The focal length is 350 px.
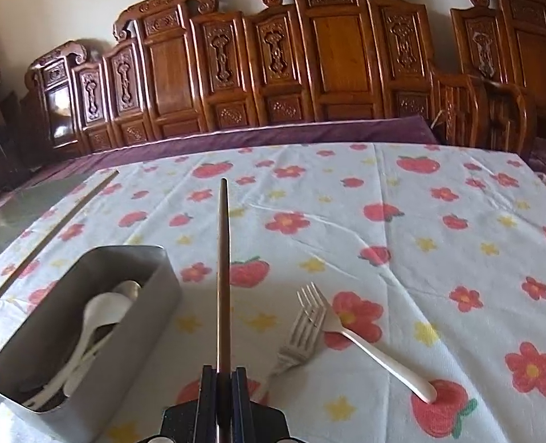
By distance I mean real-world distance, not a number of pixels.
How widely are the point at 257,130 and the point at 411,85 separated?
1.995 ft

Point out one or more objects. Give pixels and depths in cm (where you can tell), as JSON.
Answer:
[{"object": "tray", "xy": [134, 357], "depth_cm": 26.8}, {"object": "brown chopstick", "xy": [221, 278]}]

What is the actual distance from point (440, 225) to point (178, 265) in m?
0.33

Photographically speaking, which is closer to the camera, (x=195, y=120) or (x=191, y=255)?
(x=191, y=255)

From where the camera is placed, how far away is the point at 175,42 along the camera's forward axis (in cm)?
134.5

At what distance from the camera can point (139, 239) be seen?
484 mm

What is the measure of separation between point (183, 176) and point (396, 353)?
53.6cm

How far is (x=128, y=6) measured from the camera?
52.49 inches

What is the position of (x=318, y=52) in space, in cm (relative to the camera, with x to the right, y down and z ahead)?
(19.0, -65.2, 122.6)

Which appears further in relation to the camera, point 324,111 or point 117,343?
point 324,111

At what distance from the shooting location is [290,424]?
0.22 m

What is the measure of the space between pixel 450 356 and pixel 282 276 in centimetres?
18.8

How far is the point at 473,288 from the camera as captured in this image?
311 mm

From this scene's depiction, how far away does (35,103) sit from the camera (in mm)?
1612

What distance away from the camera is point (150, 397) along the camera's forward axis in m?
0.25

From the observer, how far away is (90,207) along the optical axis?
63.9cm

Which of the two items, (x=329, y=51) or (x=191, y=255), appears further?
(x=329, y=51)

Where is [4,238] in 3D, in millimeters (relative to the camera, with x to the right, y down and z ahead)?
(-595, 10, 621)
